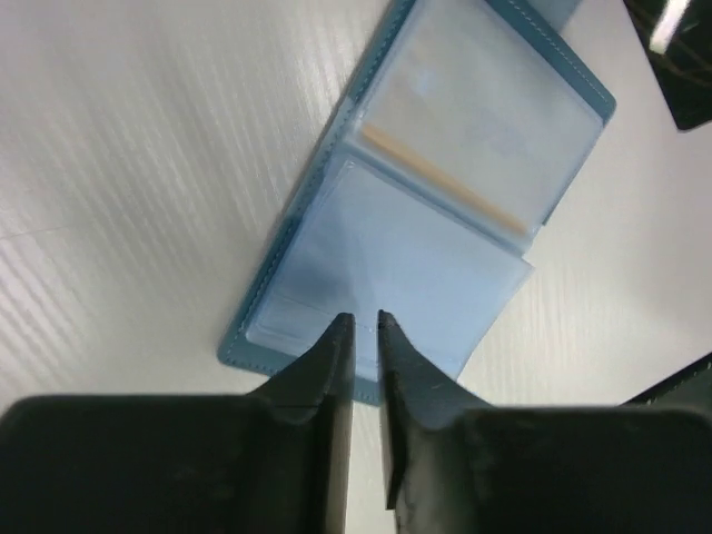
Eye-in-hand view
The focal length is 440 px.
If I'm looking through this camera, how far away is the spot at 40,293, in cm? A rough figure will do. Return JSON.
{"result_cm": 13}
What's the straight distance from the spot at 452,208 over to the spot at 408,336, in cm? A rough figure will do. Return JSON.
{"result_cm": 5}
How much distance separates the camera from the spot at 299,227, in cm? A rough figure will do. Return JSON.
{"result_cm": 14}
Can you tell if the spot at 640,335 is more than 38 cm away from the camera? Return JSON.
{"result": false}
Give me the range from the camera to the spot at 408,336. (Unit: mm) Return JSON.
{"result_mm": 174}
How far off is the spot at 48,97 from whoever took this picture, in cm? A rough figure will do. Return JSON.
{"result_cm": 11}
